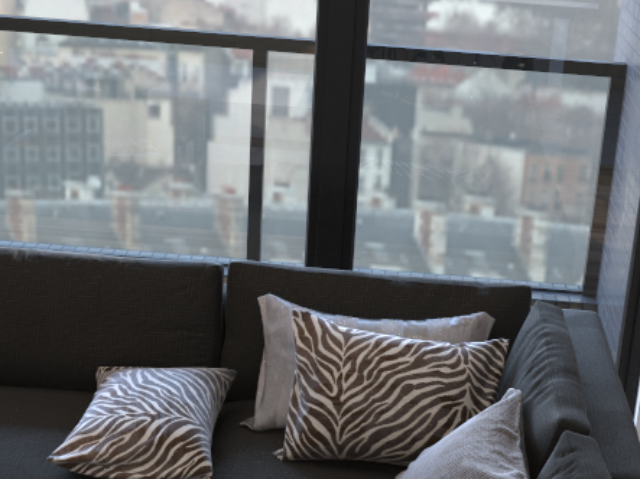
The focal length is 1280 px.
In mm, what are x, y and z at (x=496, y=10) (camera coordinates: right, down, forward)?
(485, -627, 3535)

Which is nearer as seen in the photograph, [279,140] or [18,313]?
[18,313]

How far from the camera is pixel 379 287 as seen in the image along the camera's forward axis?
323 centimetres

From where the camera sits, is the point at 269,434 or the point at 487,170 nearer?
the point at 269,434

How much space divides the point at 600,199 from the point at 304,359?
3.85 ft

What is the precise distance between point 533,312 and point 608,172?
2.43 ft

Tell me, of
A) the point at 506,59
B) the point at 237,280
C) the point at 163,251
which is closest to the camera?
the point at 237,280

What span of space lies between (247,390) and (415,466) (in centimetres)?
75

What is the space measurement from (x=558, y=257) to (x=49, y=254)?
1.45m

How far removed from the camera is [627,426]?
2732mm

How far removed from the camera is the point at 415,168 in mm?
3687

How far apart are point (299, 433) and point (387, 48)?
3.98ft

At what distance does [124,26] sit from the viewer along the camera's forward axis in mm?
3642

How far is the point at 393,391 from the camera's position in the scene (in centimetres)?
288

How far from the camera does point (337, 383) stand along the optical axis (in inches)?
114

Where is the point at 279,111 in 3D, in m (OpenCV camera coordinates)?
(-0.11, -0.36, 3.67)

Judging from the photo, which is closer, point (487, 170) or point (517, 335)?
point (517, 335)

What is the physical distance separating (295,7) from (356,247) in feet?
2.33

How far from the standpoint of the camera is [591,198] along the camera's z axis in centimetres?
367

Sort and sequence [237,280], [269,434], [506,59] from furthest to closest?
[506,59]
[237,280]
[269,434]

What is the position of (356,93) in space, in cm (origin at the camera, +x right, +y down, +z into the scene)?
(10, -41, 362)

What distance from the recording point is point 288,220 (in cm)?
377

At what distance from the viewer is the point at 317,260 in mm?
3761
